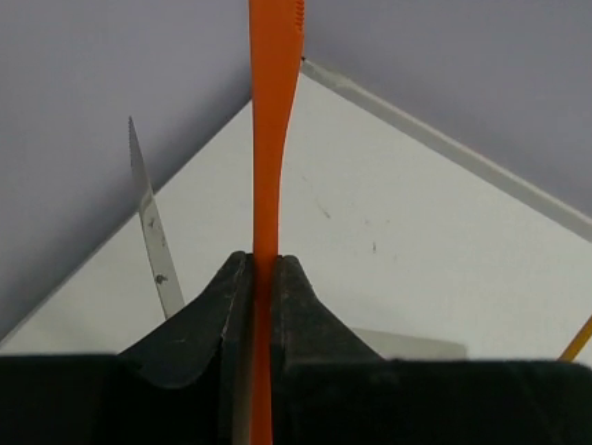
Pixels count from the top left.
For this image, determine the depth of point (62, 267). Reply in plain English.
Point (62, 267) is at a depth of 440 millimeters.
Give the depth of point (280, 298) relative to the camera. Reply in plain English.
From where the picture was taken, point (280, 298) is about 106 millimeters away.
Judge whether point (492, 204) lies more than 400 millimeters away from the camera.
Yes.
